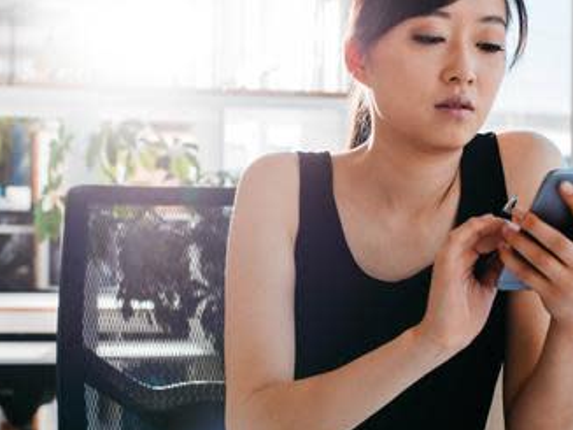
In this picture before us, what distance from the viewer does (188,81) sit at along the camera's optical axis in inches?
316

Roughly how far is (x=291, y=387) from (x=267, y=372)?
6 cm

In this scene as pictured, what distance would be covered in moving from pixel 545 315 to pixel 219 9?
5.87 metres

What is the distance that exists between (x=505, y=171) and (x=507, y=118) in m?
1.51

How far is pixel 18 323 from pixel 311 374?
206cm

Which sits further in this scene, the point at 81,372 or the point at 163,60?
the point at 163,60

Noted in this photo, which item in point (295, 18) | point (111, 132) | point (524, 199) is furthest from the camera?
point (295, 18)

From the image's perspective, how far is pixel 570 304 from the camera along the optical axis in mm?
1144

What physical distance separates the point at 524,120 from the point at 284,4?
98.9 inches

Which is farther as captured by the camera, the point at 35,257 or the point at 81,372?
the point at 35,257

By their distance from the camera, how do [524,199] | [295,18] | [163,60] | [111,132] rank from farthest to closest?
1. [163,60]
2. [295,18]
3. [111,132]
4. [524,199]

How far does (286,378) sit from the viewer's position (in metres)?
1.23

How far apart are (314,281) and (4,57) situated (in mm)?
9433

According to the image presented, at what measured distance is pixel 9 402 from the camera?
3.48m

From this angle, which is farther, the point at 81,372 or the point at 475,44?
the point at 81,372

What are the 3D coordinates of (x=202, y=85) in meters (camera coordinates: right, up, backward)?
(-0.61, 0.94, -7.42)

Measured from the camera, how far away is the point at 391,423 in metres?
1.40

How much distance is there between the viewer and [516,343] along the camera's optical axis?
1.40 m

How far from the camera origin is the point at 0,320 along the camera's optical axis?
323cm

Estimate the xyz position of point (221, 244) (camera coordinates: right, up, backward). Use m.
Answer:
(-0.10, -0.05, -1.65)

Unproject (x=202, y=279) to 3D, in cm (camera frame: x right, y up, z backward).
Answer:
(-13, -10, -162)

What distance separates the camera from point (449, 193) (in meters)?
1.46

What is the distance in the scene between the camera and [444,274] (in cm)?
105
